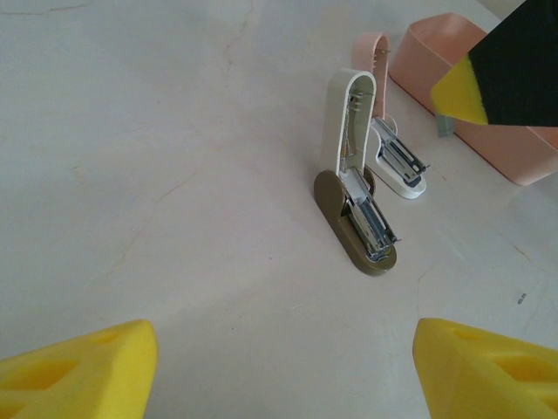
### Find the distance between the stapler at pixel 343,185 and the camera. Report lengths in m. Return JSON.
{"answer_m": 0.193}

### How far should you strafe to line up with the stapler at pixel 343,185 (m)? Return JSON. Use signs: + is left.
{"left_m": -0.034}

